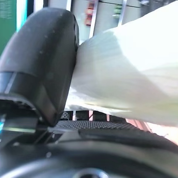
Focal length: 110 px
(1) please estimate depth for the spot at pixel (4,111)
In centimeters, please. Format: JSON
Solution: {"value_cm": 5.5}
(2) What's the depth of the spot at pixel (33,135) in this frame, in centimeters? Format: JSON
Solution: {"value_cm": 5.1}
(3) The spot at pixel (34,140) — depth, in centimeters? Format: JSON
Solution: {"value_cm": 5.1}
(4) What's the camera depth reading for the spot at pixel (3,137), in centimeters? Format: JSON
Solution: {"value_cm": 5.0}
(5) Estimate how far from the lens the spot at pixel (12,110) is. In centimeters, please. Format: JSON
Solution: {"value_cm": 5.6}
(6) Let me know the depth of the spot at pixel (28,138). In centimeters, please. Format: JSON
Solution: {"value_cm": 5.0}
(7) Quick check: how far is the spot at pixel (13,136) from the spot at pixel (28,138), in centimeters? Format: JSON
Solution: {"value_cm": 0.7}
(8) Is it more than 2 centimeters from the camera to the spot at pixel (13,136)? Format: JSON
Solution: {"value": true}
